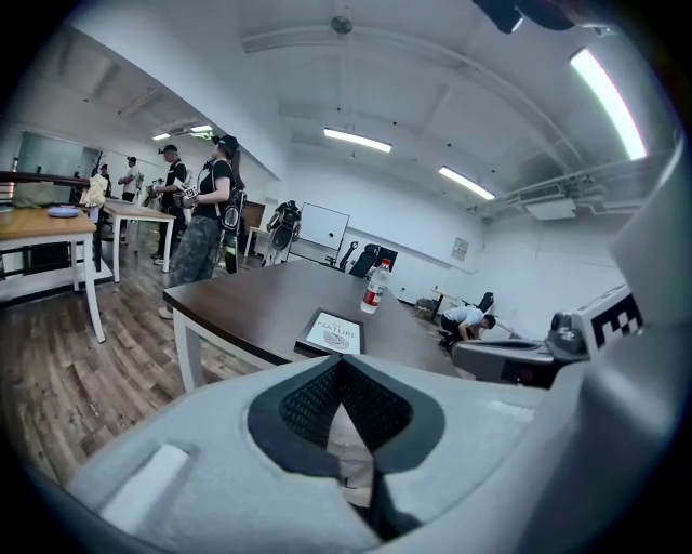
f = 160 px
What is the direct line distance between pixel (344, 161) and pixel (443, 290) in centimetres? No need to be exact. Digits only.
442
What is the direct line distance between pixel (349, 280) and pixel (427, 147) in centimetres? No need to be exact. Digits only.
337
What is the direct line distance between pixel (492, 243) and pixel (255, 243) in centimetres? No need to be exact. Digits only.
641
distance from camera to pixel (344, 161) in centimetres? No need to be exact. Digits only.
375
pixel (443, 290) vs pixel (427, 147), which is further away
pixel (443, 290)
the depth at pixel (450, 403) in centimetres? No need to be exact. Digits only.
5
is pixel (349, 280) behind pixel (255, 243) depth-wise
(Y/N)
N
Guess how far pixel (492, 243) is from the lens. Answer in centimetres. No need to be exact. Digits only.
348
